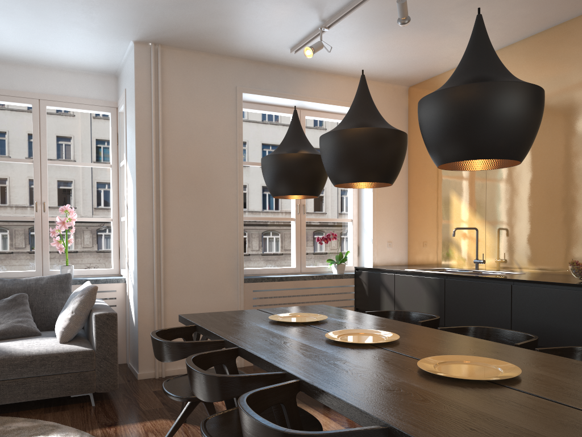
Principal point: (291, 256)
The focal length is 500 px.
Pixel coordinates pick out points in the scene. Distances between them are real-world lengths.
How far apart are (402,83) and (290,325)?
3477 mm

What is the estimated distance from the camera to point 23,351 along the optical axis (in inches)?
133

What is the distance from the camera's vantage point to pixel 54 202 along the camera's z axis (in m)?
53.5

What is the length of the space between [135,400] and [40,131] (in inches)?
107

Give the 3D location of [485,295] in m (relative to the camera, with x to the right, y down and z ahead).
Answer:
(1.40, 0.28, 3.61)

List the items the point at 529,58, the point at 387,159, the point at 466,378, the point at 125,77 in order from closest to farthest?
the point at 466,378 → the point at 387,159 → the point at 529,58 → the point at 125,77

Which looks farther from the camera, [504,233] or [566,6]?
[504,233]

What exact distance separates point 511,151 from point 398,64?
3400 mm

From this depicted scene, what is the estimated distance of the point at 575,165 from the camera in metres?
3.73

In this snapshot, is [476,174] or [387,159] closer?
[387,159]

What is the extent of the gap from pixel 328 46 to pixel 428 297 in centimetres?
226

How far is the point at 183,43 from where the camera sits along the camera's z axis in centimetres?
416

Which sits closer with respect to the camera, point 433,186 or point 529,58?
point 529,58

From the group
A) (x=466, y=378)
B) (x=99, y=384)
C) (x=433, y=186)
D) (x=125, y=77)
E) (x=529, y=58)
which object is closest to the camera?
(x=466, y=378)

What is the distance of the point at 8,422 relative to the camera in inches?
126

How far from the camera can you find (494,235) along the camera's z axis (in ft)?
14.4

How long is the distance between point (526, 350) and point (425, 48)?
3.05 metres

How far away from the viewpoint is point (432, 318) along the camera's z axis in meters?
3.09

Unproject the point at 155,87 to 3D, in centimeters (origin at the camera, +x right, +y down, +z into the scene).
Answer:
(-113, -141, 420)

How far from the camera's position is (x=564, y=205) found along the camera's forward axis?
381cm

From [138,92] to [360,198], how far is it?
247 cm

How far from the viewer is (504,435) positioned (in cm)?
122

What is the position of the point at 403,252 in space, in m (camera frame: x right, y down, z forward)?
(1.22, -0.04, 5.42)
